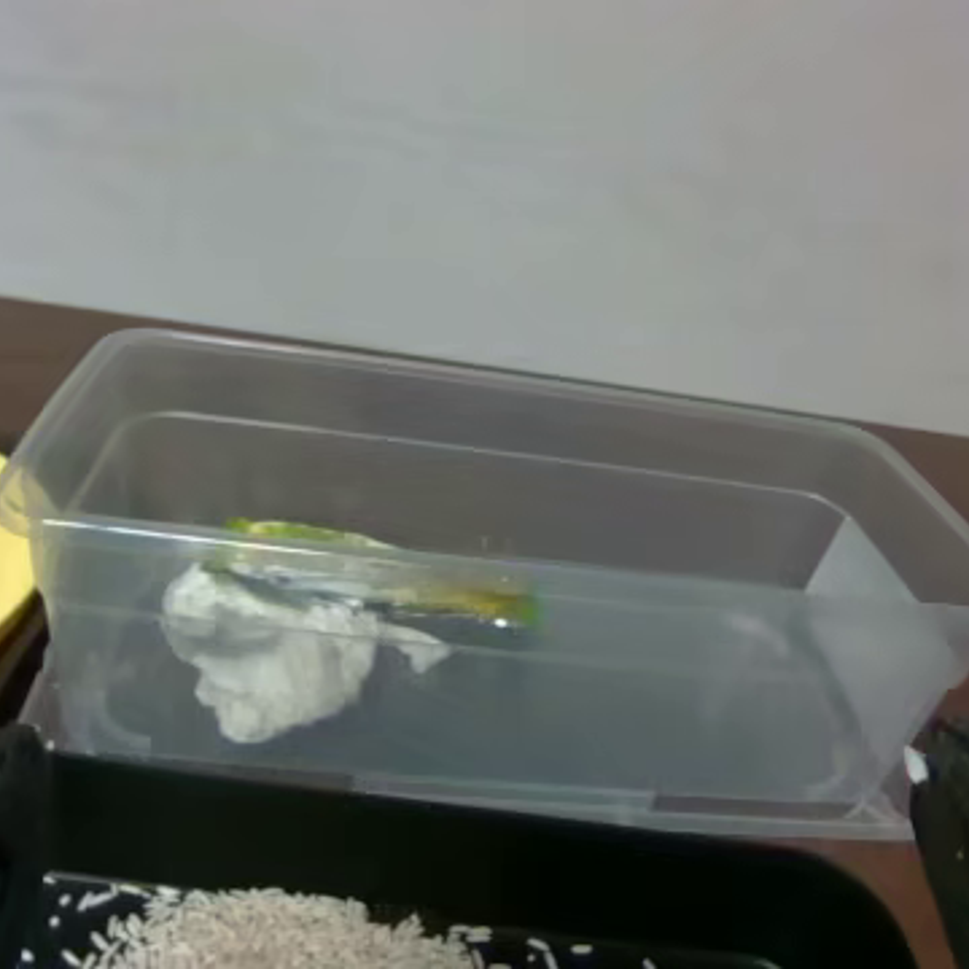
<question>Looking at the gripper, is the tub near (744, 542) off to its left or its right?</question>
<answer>Right, judging by the image.</answer>
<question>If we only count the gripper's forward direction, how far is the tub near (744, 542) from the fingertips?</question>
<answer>Still 11.0 inches.</answer>
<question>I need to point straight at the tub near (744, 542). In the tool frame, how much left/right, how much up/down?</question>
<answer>Move 4.9 inches right and 4.7 inches down.</answer>
